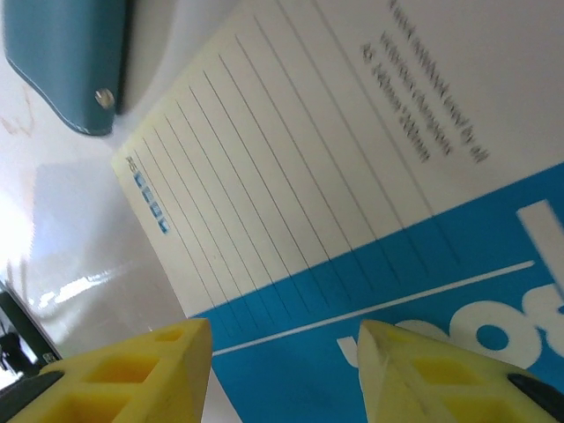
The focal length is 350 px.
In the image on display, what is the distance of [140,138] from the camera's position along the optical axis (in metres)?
0.140

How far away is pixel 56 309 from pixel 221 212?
185mm

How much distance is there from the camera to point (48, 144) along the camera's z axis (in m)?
0.185

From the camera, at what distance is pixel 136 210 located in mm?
153

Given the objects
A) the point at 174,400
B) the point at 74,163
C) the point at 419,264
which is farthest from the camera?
the point at 74,163

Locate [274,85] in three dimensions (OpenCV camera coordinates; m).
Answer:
(-0.002, -0.037, 0.100)

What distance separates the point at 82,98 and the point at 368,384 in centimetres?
13.6

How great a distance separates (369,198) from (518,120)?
37 millimetres

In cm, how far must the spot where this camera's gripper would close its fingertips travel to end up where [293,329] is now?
2.6

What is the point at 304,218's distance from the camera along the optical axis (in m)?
0.105

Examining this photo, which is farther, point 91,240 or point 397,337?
point 91,240

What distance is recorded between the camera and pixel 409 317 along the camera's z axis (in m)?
0.094

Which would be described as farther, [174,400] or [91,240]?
[91,240]

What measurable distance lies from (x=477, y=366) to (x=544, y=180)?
0.040 meters

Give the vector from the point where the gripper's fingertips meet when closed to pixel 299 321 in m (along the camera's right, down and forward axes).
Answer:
(0.005, 0.003, 0.022)

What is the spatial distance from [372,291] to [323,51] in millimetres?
67

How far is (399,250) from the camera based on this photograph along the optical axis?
0.091 meters

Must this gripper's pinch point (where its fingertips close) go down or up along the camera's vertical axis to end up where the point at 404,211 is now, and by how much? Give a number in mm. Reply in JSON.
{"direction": "up", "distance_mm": 34}

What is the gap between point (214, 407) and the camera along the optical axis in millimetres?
158

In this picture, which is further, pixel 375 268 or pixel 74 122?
pixel 74 122

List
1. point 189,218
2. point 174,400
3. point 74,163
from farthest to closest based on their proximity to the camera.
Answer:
point 74,163, point 189,218, point 174,400

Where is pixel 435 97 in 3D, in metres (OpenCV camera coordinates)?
(0.035, -0.026, 0.078)

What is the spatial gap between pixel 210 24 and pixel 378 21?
0.054 m

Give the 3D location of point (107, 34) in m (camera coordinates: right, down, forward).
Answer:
(-0.061, -0.062, 0.120)

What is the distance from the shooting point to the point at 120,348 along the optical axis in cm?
7.3

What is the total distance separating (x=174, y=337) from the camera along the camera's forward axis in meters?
0.080

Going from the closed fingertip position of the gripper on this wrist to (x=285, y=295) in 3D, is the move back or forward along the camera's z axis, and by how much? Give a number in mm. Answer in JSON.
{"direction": "forward", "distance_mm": 23}
